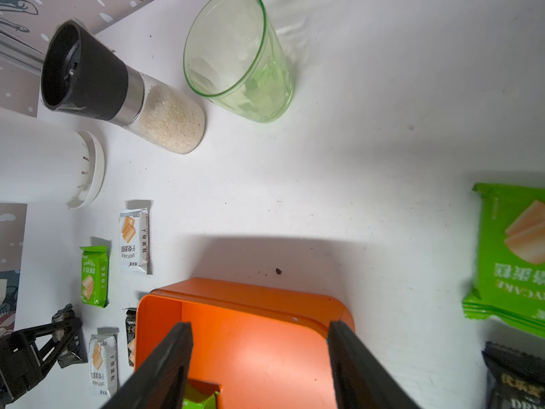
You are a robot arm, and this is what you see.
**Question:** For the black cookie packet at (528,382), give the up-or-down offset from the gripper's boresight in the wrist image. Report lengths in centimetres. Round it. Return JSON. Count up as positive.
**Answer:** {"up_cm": -5}

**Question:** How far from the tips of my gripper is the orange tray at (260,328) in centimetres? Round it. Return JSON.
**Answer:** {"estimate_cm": 13}

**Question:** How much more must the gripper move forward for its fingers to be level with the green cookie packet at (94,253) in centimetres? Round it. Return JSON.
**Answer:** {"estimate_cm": 20}

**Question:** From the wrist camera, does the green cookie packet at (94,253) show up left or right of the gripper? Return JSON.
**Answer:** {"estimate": "left"}

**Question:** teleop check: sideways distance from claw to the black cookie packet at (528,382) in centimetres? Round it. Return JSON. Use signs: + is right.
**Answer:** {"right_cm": 15}

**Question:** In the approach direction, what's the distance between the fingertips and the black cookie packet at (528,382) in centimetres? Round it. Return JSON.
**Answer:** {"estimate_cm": 1}

